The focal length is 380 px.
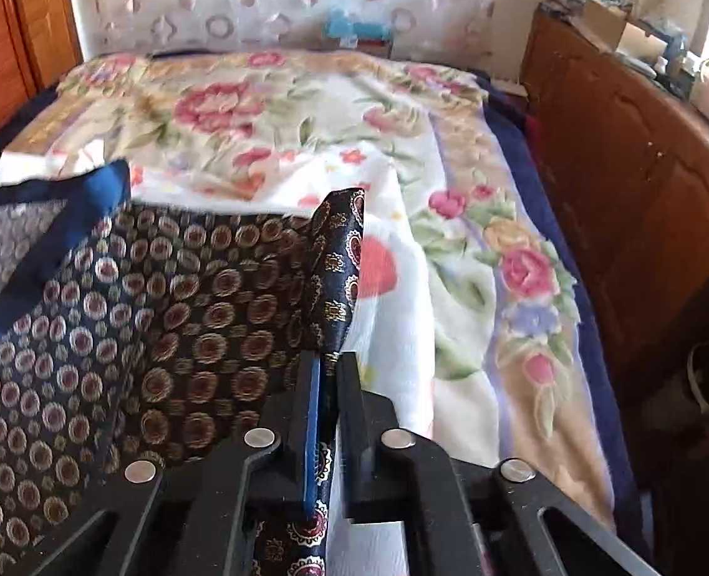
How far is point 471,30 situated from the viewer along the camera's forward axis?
60.63 inches

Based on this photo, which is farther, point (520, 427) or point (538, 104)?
point (538, 104)

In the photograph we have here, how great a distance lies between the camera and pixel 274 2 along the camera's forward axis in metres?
1.46

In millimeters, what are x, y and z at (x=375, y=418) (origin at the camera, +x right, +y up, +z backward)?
(5, -31, -90)

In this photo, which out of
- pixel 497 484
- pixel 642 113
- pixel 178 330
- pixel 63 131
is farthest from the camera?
pixel 642 113

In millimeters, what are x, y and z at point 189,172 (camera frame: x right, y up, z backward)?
(-312, 219, -682)

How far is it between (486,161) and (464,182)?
0.384 ft

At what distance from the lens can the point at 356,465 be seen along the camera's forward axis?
7.4 cm

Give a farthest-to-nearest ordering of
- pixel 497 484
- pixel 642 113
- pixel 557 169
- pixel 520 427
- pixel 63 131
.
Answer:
pixel 557 169 → pixel 642 113 → pixel 63 131 → pixel 520 427 → pixel 497 484

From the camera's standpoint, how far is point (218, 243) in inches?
9.05

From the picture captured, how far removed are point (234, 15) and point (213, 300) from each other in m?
1.89

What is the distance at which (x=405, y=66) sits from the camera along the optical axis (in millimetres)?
1121

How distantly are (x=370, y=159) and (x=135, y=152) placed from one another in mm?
498

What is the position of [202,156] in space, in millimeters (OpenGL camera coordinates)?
(-300, 261, -716)

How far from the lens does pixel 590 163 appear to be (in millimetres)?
1229

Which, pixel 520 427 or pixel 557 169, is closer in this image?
pixel 520 427

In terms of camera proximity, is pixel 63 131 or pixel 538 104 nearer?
pixel 63 131

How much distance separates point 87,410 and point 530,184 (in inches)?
34.67

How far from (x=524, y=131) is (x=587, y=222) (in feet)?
1.68

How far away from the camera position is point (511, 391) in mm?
502

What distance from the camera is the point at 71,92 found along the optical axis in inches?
33.40

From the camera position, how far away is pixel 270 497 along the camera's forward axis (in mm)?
67

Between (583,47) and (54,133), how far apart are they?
182.1 cm
